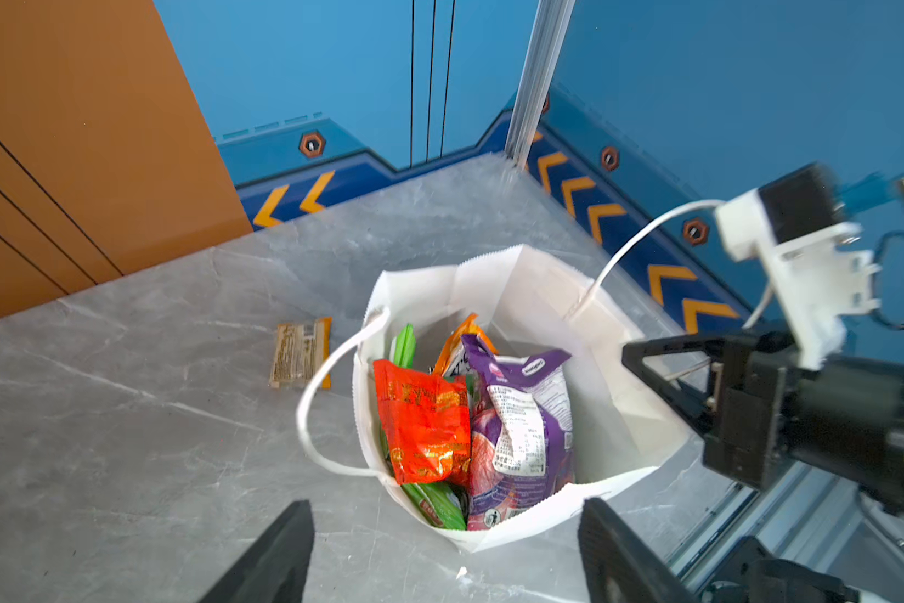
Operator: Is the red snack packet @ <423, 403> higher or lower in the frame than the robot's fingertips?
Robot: higher
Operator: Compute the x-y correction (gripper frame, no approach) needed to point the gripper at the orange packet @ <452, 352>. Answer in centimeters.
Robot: 0.7 cm right, then 9.1 cm down
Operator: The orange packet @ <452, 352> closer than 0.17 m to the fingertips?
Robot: no
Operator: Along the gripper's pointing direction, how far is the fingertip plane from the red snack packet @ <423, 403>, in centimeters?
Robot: 15.7 cm
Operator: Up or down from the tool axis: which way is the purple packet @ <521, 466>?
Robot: down
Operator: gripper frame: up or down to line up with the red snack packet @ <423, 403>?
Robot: down
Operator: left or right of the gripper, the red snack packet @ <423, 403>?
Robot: left
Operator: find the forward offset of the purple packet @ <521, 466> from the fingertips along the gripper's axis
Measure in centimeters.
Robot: 12.3 cm
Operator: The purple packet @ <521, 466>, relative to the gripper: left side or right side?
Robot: right
